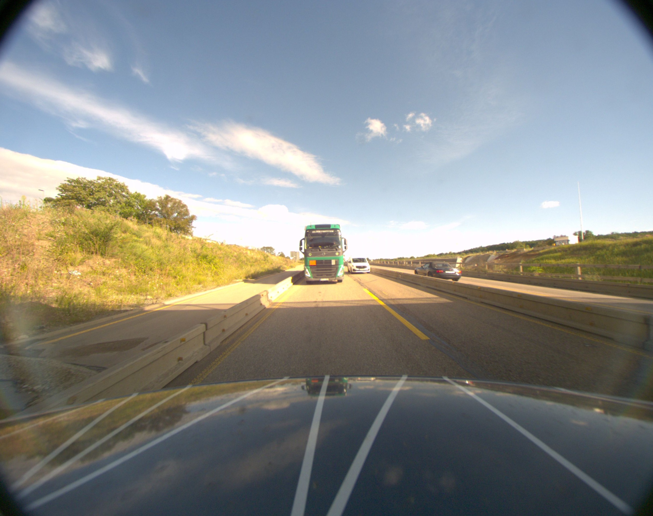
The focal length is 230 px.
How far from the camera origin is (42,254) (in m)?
10.5

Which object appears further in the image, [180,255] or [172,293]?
[180,255]

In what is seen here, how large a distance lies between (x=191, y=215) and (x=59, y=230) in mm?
52915

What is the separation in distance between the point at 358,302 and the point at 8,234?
16.1 meters

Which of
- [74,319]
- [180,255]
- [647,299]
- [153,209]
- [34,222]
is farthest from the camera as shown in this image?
[153,209]

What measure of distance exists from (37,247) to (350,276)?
17749 mm

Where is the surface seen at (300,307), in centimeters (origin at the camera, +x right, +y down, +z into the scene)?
(-97, 164, 811)

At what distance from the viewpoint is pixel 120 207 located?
54.1 m

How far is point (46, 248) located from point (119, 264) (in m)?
2.69

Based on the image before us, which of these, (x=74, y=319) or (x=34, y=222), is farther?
(x=34, y=222)

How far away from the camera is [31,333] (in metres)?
5.11

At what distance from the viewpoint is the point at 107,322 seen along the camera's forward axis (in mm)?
6487

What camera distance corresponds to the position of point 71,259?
35.2ft

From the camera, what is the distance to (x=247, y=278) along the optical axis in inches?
772

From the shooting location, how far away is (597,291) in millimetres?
10232

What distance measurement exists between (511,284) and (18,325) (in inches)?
785

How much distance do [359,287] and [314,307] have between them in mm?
5238

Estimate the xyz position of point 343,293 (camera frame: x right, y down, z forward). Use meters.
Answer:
(0.74, 1.54, 10.83)

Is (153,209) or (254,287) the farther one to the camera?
(153,209)

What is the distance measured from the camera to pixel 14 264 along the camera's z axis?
9.42m

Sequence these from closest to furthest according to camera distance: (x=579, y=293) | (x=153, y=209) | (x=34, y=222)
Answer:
1. (x=579, y=293)
2. (x=34, y=222)
3. (x=153, y=209)

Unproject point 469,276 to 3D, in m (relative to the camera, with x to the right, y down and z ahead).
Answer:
(7.04, 0.77, 11.41)

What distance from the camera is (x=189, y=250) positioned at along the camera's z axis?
2079cm
